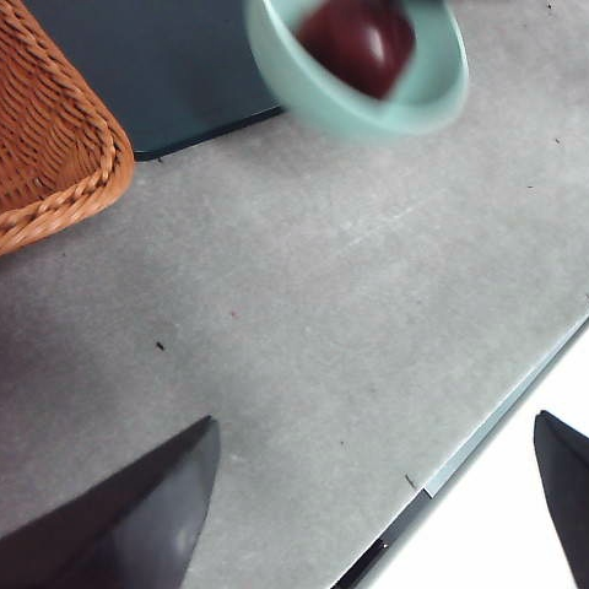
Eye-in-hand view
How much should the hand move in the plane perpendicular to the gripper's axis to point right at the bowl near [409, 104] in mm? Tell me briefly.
You'd go 19 millimeters to the right and 60 millimeters up.

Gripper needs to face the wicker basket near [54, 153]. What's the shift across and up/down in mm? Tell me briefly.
Adjust 169 millimeters to the left and 38 millimeters up.

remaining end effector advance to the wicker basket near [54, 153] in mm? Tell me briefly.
Approx. 193 millimeters.

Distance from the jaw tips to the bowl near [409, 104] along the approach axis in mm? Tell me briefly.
The bowl near [409, 104] is 272 millimeters ahead.

